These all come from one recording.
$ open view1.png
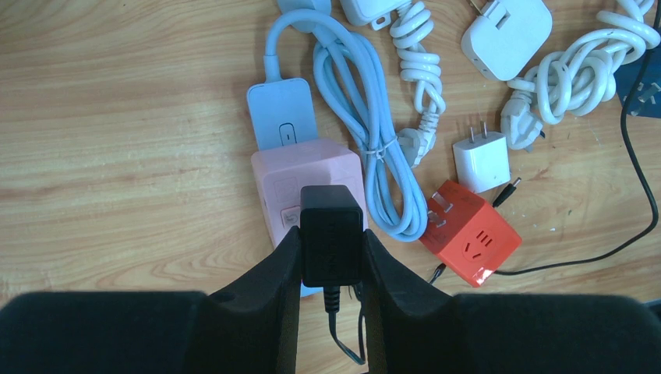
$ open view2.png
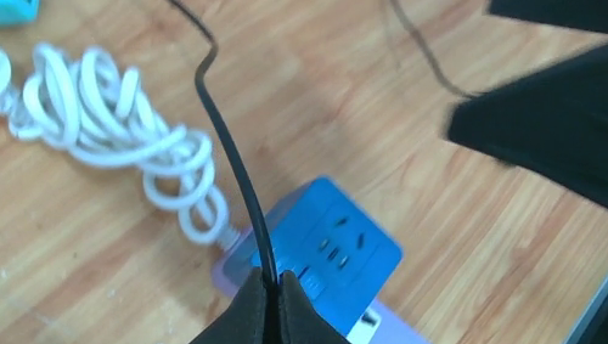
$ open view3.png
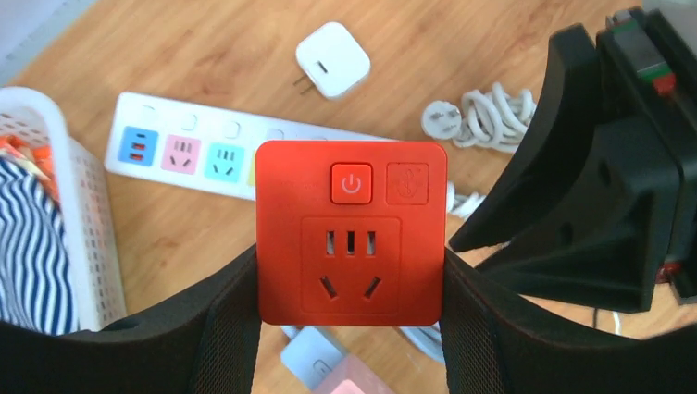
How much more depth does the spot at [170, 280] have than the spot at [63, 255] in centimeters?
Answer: ~5.5 centimetres
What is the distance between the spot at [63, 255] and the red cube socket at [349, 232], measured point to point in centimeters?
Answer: ~33.1 centimetres
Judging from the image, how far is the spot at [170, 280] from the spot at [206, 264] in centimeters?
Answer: ~3.9 centimetres
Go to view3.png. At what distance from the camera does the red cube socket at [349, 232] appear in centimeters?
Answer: ~12.3 centimetres
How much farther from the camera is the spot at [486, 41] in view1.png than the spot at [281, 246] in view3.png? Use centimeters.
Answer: 14.2 centimetres
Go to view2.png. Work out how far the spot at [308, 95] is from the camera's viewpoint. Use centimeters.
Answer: ~37.8 centimetres
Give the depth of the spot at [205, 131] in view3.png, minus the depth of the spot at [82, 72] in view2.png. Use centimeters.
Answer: 10.2 centimetres
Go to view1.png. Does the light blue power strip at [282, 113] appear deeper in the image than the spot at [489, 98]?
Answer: no
